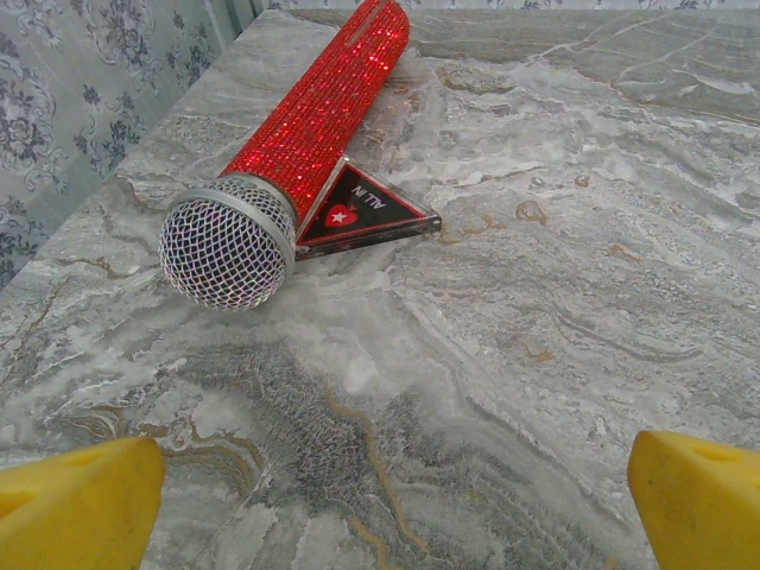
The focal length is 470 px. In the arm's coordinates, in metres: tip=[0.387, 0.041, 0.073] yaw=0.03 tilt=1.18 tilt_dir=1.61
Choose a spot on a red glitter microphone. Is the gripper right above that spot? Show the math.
Red glitter microphone: at (315, 113)
Spot straight below the gripper: (394, 531)
Gap right in the image ≈ -0.033 m
Gap up in the image ≈ 0.170 m
Image right, in the arm's axes = (cos(yaw), sin(yaw)) = (cos(0.03), sin(0.03)) = (1.000, 0.030)
Image up, in the arm's axes = (-sin(yaw), cos(yaw)) = (-0.030, 1.000)
Move = gap right × image right + gap up × image up = -0.033 × (1.000, 0.030) + 0.170 × (-0.030, 1.000) = (-0.038, 0.169) m
Goal = tip + move = (0.387, 0.041) + (-0.038, 0.169) = (0.349, 0.210) m
Length of the move = √((-0.038)² + 0.169²) = 0.173 m
Lined up (within 0.02 m)? 0.173 ≥ 0.02, so no
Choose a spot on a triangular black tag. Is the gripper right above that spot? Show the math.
Triangular black tag: at (362, 211)
Spot straight below the gripper: (394, 531)
Gap right in the image ≈ -0.011 m
Gap up in the image ≈ 0.130 m
Image right, in the arm's axes = (cos(yaw), sin(yaw)) = (cos(0.03), sin(0.03)) = (1.000, 0.030)
Image up, in the arm's axes = (-sin(yaw), cos(yaw)) = (-0.030, 1.000)
Move = gap right × image right + gap up × image up = -0.011 × (1.000, 0.030) + 0.130 × (-0.030, 1.000) = (-0.015, 0.130) m
Goal = tip + move = (0.387, 0.041) + (-0.015, 0.130) = (0.372, 0.171) m
Length of the move = √((-0.015)² + 0.130²) = 0.131 m
Lined up (within 0.02 m)? 0.131 ≥ 0.02, so no
